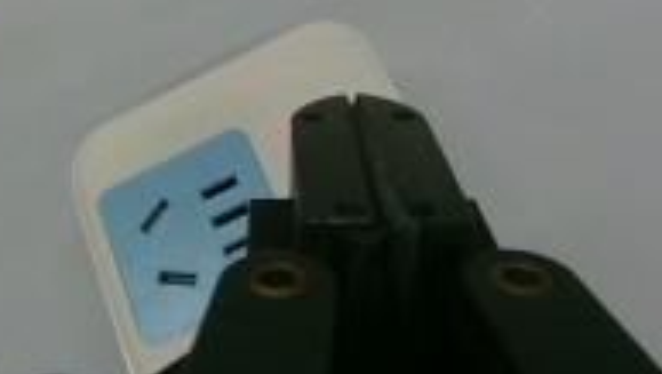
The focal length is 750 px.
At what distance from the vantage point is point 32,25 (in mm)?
208

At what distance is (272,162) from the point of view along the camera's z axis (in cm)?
15.2

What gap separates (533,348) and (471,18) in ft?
0.442

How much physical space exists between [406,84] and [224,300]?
12.3 cm

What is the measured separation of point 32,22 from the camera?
20.8cm

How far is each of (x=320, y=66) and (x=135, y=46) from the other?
6.8 cm

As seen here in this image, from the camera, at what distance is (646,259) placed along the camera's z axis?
0.164 meters

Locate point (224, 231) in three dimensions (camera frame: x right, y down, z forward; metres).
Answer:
(-0.021, 0.009, 0.149)

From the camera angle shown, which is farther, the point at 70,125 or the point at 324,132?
the point at 70,125

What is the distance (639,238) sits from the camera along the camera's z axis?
16.5 centimetres

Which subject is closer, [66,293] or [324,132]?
[324,132]

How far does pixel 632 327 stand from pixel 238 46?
114mm

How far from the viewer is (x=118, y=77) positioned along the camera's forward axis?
0.649 ft

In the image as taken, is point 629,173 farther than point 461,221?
Yes

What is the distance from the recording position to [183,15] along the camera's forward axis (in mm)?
200

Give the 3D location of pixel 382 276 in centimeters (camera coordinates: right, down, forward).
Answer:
(0.5, 0.9, 8.3)

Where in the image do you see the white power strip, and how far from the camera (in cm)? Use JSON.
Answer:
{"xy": [169, 193], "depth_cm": 15.3}

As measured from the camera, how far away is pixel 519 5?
18.5cm
